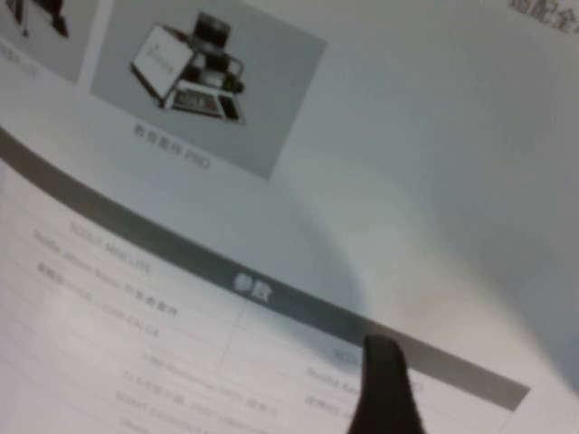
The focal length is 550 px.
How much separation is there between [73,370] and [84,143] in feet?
0.203

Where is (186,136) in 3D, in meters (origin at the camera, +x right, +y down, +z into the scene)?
(-0.022, -0.020, 0.121)

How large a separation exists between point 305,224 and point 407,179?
2.4 centimetres

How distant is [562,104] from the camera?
0.097 meters

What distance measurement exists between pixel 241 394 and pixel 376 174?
64 millimetres

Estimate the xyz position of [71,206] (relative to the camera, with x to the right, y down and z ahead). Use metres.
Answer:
(-0.053, -0.005, 0.135)

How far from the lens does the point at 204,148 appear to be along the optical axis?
0.120m

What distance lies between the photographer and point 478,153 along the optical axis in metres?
0.103

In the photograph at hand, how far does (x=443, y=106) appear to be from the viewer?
103mm

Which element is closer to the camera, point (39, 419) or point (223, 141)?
point (223, 141)

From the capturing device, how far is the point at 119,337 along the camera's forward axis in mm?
140

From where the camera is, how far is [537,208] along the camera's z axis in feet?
0.339

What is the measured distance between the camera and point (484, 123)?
102mm

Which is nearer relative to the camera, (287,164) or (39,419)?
(287,164)

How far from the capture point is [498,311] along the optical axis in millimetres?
111

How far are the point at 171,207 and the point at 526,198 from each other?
7.5 centimetres

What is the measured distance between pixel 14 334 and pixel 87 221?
0.148 ft

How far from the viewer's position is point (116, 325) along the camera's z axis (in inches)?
5.50

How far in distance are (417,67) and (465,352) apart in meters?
0.059

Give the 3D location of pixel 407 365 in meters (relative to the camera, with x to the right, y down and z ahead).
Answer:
(0.026, 0.030, 0.120)

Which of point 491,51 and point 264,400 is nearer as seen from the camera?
point 491,51
